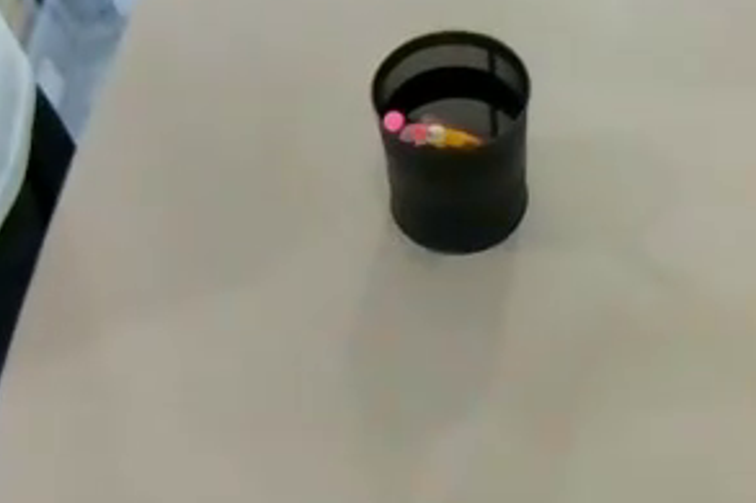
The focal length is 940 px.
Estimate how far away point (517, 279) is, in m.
0.529
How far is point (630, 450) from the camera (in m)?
0.483
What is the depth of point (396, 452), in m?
0.496
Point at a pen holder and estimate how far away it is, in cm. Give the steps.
Location: (450, 94)
Edge pixels: (451, 32), (451, 251)
Span in pixels = 251 − 32 = 219 px
Real span ≈ 12.3 cm
Distance = focal length × real span / span in pixels = 940 × 12.3 / 219 = 52.8 cm
